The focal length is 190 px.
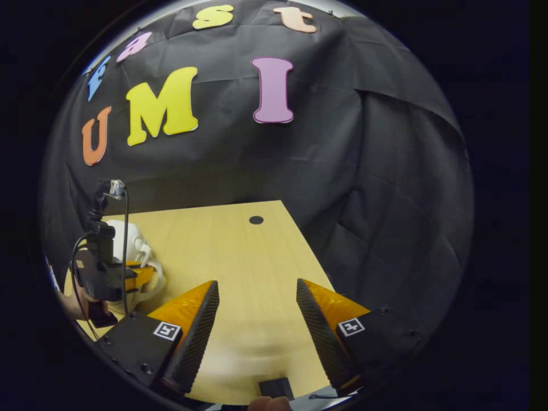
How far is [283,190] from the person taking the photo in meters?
0.901

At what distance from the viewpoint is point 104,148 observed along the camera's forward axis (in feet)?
1.720

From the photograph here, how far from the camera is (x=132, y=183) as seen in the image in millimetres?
674

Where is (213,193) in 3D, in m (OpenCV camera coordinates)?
(-0.270, -0.065, 0.821)

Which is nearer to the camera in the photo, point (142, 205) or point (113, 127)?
point (113, 127)

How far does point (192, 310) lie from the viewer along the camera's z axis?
3.61 inches

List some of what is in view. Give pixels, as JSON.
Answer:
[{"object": "bare table", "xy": [238, 257]}]

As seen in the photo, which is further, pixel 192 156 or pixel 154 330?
pixel 192 156

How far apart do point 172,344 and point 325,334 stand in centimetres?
7.9

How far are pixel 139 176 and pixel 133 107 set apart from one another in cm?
37.2

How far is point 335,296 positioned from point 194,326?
95mm

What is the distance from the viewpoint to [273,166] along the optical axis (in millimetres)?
830

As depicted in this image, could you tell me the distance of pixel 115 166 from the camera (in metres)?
0.599

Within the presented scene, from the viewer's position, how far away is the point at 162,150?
672 millimetres

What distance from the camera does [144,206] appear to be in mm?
743

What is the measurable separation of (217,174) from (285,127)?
37.8 cm

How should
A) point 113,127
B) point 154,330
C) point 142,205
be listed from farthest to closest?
point 142,205
point 113,127
point 154,330

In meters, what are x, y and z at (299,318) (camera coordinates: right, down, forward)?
(0.067, 0.280, 0.346)
